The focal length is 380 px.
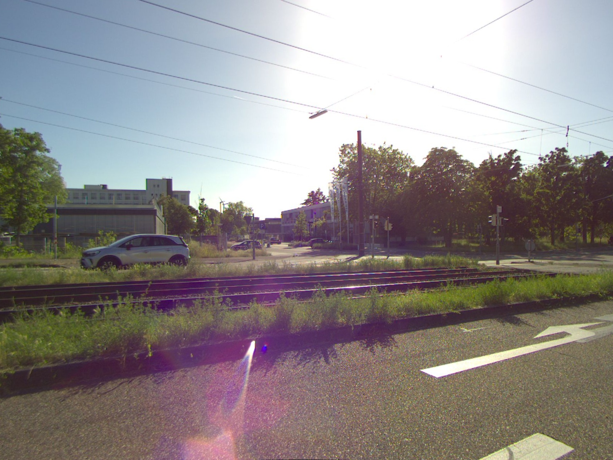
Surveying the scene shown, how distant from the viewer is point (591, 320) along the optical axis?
6638 millimetres

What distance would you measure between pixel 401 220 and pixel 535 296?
1672 inches

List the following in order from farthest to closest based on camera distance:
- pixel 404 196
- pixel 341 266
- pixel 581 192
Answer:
pixel 581 192, pixel 404 196, pixel 341 266

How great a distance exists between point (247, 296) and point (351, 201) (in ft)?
173

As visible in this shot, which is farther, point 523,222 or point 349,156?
point 349,156

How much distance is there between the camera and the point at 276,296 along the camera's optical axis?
29.8ft

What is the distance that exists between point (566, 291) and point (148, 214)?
141 feet

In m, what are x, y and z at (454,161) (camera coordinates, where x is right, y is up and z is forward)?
(19.10, 8.42, 48.82)

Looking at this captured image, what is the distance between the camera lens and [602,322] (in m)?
6.58

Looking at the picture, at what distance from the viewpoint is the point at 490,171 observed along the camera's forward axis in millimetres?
44469

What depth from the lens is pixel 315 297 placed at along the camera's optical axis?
30.4 ft

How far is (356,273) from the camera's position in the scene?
14432 mm

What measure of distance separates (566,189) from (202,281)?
55.3 metres

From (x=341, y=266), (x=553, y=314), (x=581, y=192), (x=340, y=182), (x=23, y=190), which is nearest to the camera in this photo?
(x=553, y=314)

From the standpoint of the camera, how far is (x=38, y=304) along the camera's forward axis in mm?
7307

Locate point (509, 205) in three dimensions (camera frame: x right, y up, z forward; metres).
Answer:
(24.00, 2.76, 44.84)

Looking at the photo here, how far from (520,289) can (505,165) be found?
4169cm

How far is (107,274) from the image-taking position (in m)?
11.5

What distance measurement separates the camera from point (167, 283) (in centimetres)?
1087

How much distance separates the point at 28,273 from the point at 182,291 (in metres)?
4.57

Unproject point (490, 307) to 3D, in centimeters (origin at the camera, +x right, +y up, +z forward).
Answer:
(358, -144, 735)

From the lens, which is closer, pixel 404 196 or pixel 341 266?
pixel 341 266
